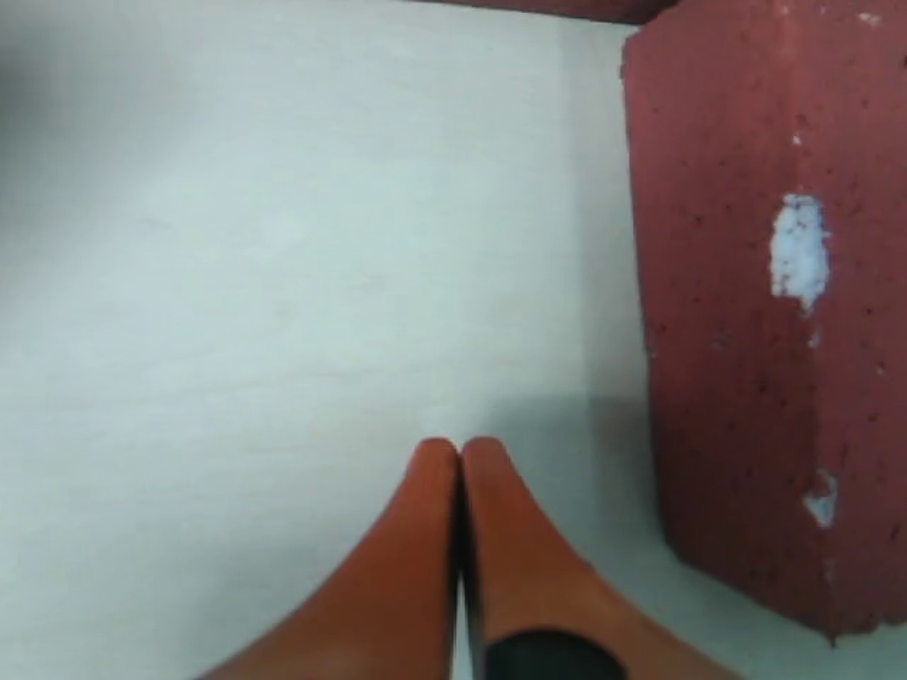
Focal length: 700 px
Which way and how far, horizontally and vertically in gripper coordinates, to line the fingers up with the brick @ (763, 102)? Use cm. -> right by 5.0 cm, then up by 6.3 cm
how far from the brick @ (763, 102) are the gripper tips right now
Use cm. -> approx. 8.3 cm
